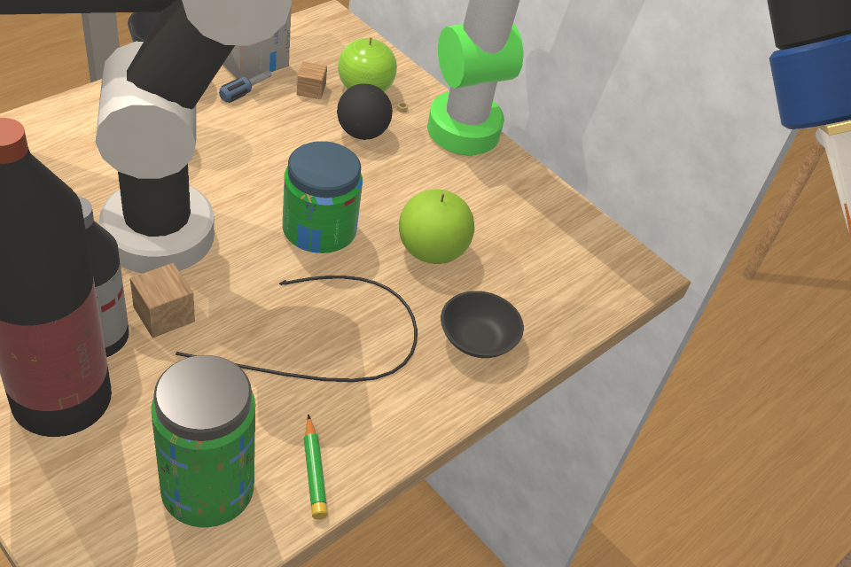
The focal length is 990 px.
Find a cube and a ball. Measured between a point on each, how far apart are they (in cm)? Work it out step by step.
Cube: at (162, 299), depth ≈ 94.4 cm
Ball: at (364, 112), depth ≈ 116.2 cm
Difference across the image ≈ 28.1 cm
Depth difference = 116.2 − 94.4 = 21.8 cm
Total distance = √(difference across the image² + depth difference²) = √(28.1² + 21.8²) = 35.6 cm
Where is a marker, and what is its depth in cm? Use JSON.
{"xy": [315, 472], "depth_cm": 87.6}
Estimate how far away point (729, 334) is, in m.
2.308
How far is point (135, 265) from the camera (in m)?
1.008
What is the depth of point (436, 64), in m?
1.361
